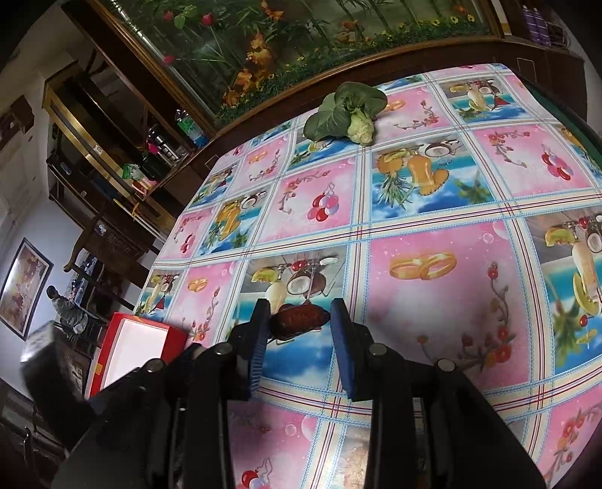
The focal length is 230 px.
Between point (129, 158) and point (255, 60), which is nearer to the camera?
point (255, 60)

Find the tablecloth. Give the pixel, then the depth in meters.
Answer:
(433,301), 0.138 meters

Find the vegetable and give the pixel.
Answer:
(344, 109)

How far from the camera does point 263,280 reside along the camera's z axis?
0.241 meters

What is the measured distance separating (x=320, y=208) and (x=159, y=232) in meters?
2.153

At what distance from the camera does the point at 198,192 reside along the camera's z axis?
54.1cm

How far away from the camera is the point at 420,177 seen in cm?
20.7

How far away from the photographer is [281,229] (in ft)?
0.908

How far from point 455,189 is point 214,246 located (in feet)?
1.084

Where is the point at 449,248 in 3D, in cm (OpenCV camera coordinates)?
(11.6, 0.0, 15.2)

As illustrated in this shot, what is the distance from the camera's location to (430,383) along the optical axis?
0.184ft

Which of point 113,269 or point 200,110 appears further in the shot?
point 200,110

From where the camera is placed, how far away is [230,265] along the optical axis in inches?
11.37

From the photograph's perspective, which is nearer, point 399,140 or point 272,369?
point 272,369

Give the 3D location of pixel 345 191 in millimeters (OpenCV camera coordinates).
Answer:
(54, -65, 255)

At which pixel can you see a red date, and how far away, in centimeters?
(300, 319), 10.4 centimeters

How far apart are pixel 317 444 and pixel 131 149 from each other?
2.416m

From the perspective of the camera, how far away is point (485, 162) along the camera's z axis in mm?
169

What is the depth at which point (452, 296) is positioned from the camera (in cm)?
13.1

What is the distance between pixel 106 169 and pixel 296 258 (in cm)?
241.7
